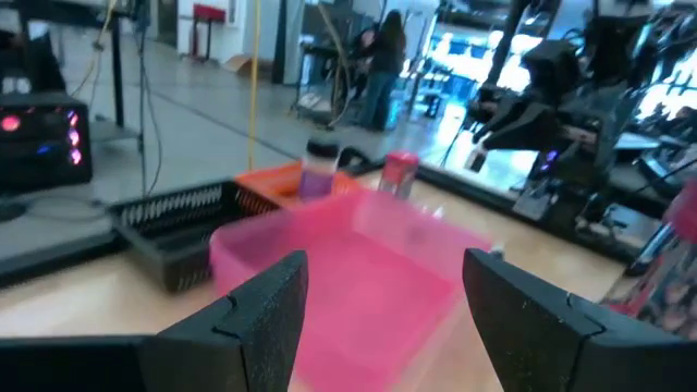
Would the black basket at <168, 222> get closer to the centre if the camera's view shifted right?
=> no
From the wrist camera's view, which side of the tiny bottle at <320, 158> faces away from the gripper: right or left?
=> left
